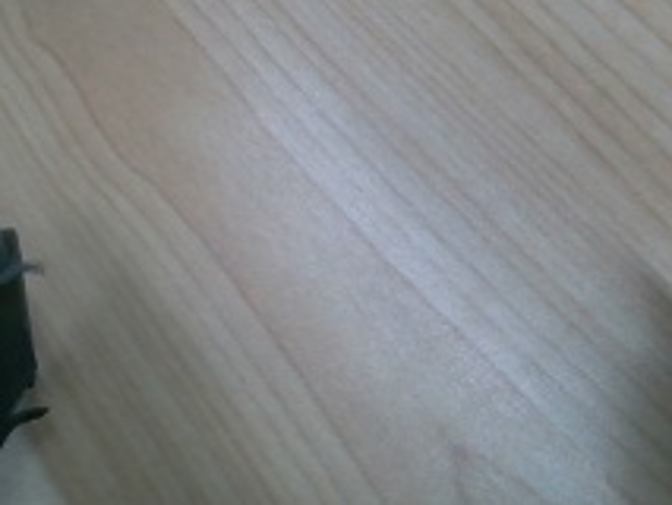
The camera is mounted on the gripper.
point column 534, row 190 z-depth (centimetres):
10.8
real distance point column 642, row 367 to point column 547, row 99 (centimetres):
4.5
point column 70, row 45 depth (from camera) (centimetres):
11.7
depth to point column 547, row 99 (centimetres):
11.4
